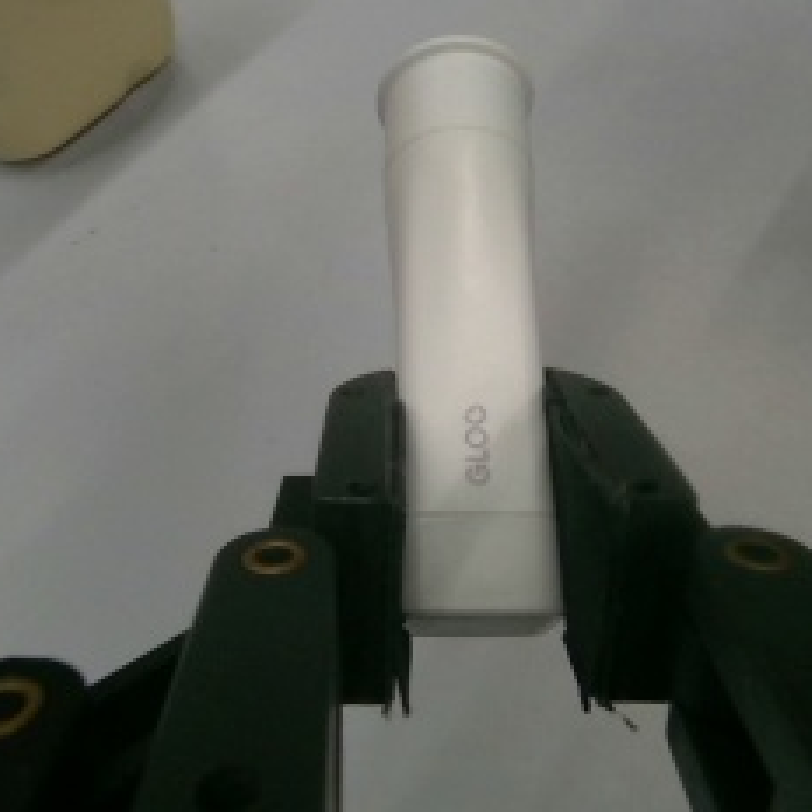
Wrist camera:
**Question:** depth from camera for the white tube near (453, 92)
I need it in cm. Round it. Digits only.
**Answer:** 10

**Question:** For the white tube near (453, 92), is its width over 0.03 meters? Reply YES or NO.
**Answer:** NO

